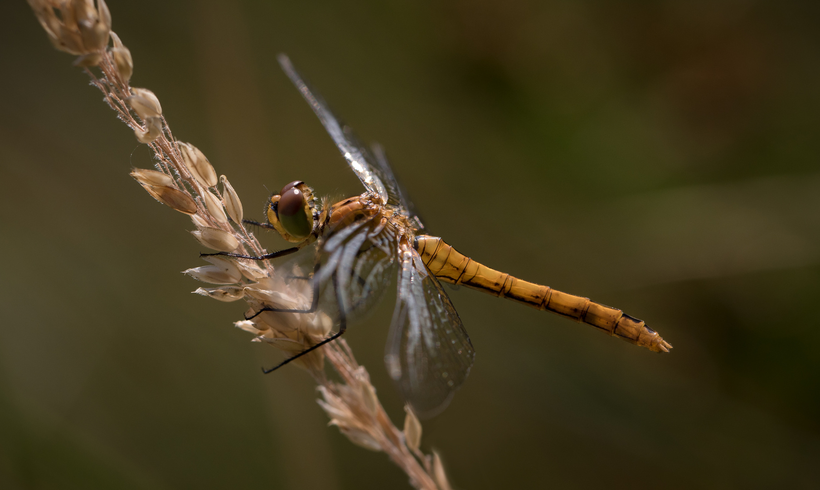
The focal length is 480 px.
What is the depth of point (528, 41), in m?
0.064
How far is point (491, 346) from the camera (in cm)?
6.1
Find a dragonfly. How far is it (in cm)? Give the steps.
Position in the image: (415, 264)
Edge pixels: (280, 192), (667, 350)
Size in pixels = sqrt((667 - 280)^2 + (350 - 192)^2) = 418 px
Physical size ≈ 3.7 cm
Depth = focal length * physical size / size in pixels = 480 * 3.7 / 418 = 4.2 cm
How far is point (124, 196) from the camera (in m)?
0.058
